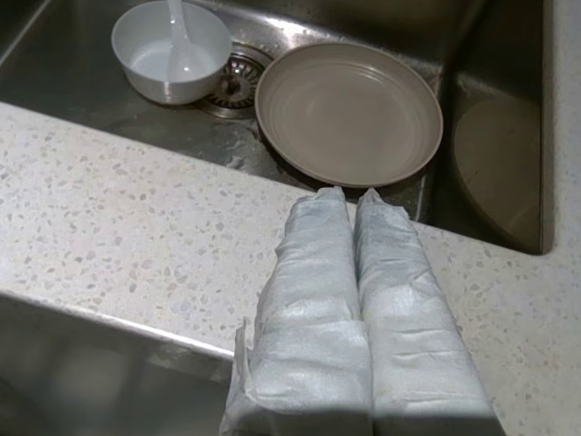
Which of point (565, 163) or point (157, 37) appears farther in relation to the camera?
point (157, 37)

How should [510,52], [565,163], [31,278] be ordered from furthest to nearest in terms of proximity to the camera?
1. [510,52]
2. [565,163]
3. [31,278]

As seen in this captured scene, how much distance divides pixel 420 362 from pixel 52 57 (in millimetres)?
622

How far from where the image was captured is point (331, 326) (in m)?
0.087

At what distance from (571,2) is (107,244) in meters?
0.378

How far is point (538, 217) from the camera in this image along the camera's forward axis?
13.33 inches

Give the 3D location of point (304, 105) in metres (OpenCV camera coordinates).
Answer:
(0.015, -0.122, 0.622)

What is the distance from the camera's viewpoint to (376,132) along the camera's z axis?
0.615 meters

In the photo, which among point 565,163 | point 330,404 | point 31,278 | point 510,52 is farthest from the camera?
point 510,52

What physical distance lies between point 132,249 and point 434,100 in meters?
0.438

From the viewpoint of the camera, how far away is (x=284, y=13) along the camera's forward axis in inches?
26.83

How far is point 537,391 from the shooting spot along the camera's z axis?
26.0 centimetres

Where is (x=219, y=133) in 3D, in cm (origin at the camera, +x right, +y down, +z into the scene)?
(-7.4, -8.7, 59.3)

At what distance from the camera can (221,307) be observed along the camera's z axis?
0.850 feet

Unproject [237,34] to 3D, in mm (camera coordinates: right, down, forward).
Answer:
(-63, -214, 673)

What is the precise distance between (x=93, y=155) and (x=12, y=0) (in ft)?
1.373

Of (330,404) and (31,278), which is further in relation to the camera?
(31,278)

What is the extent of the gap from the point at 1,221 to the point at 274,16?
1.641 ft

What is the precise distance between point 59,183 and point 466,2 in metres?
0.500

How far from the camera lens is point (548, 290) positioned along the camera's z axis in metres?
0.291

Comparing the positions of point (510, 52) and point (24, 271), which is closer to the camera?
point (24, 271)

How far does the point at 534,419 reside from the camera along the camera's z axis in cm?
25.1

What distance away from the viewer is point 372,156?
0.596m
